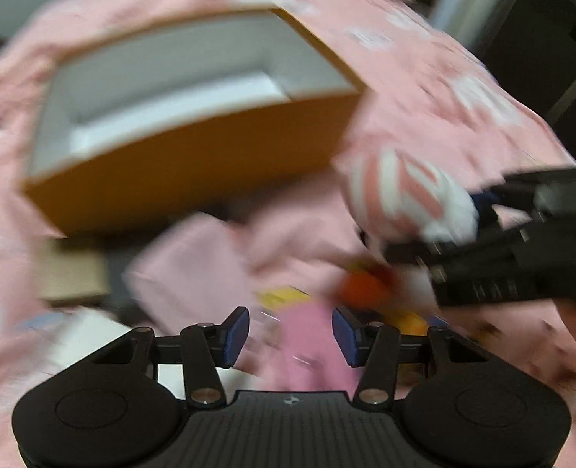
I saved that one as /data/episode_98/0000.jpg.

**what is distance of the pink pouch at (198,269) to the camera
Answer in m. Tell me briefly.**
About 0.199 meters.

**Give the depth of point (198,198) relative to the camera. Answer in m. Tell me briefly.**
It's 0.247 meters away.

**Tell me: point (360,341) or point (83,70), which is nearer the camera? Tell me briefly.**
Point (360,341).

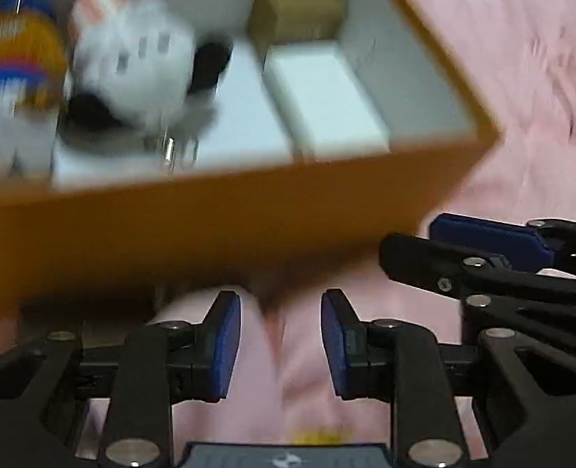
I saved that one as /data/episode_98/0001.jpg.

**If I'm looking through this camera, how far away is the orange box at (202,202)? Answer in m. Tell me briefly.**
Estimated at 0.207 meters.

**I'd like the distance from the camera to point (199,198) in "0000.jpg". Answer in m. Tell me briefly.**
The depth is 0.247 meters.

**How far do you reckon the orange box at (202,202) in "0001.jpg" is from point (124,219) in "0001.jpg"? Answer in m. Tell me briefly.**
It comes to 0.032 meters.

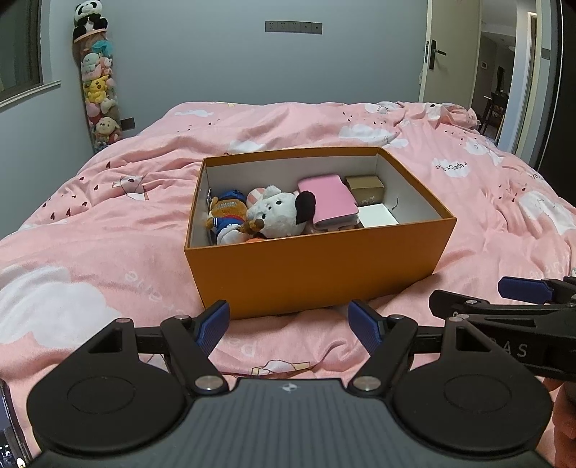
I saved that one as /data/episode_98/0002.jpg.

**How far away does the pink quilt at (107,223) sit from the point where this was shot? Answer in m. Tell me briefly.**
Somewhere near 0.361 meters.

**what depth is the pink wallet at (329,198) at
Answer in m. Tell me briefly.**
The camera is 0.400 meters from the pink wallet at (329,198).

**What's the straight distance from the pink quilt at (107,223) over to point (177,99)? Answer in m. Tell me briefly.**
Close to 1.808 meters.

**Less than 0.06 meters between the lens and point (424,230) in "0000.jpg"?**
No

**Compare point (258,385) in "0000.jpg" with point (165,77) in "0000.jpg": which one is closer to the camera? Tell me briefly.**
Point (258,385) in "0000.jpg" sits closer.

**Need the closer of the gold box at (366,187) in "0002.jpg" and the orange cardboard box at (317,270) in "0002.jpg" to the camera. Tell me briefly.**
I'd say the orange cardboard box.

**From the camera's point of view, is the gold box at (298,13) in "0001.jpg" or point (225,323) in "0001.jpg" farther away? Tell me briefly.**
I think the gold box at (298,13) in "0001.jpg".

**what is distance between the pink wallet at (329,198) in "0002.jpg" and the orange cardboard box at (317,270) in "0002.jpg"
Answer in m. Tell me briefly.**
Approximately 0.161 meters.

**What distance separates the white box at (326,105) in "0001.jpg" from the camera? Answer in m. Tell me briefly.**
Roughly 0.364 meters from the viewpoint.

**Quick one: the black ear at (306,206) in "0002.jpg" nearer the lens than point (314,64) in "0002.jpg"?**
Yes

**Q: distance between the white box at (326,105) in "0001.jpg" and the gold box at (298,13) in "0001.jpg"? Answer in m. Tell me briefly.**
About 0.075 meters, straight-line.

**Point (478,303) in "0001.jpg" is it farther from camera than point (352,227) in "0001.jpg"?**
No

